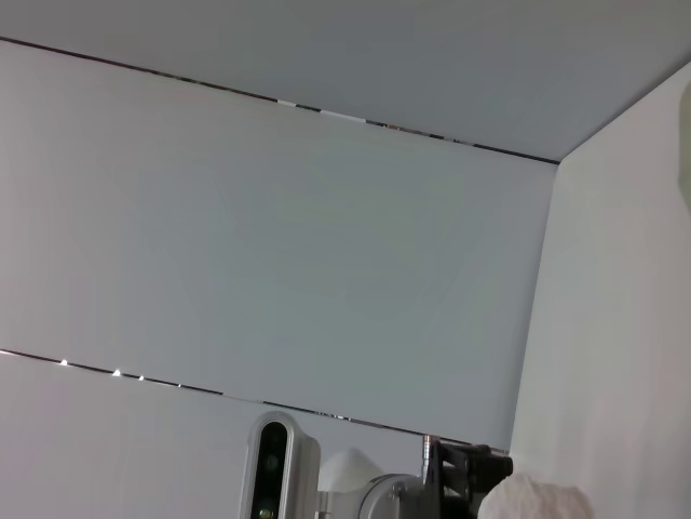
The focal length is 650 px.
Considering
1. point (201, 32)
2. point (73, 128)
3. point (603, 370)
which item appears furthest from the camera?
point (73, 128)

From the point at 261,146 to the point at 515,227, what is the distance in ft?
1.195

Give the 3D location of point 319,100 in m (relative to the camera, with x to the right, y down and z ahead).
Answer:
(-0.044, -0.212, 0.861)

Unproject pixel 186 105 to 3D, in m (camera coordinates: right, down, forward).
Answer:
(-0.223, -0.209, 0.883)

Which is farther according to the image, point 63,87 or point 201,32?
point 63,87

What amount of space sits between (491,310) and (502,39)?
0.379 metres

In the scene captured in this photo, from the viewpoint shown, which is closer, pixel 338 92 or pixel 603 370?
pixel 603 370

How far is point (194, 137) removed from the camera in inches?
34.62

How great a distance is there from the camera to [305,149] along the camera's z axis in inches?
35.01

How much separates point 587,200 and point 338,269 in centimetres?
32.4

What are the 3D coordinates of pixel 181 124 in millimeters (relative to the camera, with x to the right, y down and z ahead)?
(-229, -182, 880)

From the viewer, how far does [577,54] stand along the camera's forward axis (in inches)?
25.22

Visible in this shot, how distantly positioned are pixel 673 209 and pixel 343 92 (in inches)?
16.35

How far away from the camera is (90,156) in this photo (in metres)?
0.866

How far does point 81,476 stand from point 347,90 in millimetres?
584

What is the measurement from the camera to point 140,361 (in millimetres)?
843

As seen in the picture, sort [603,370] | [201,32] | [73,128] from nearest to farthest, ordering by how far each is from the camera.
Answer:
1. [603,370]
2. [201,32]
3. [73,128]

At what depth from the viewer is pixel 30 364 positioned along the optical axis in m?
0.834

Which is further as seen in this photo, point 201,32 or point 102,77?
point 102,77

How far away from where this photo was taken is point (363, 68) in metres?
0.755

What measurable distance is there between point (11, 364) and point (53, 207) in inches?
8.13

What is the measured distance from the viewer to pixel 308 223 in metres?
0.880

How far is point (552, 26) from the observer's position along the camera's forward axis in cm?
60.4
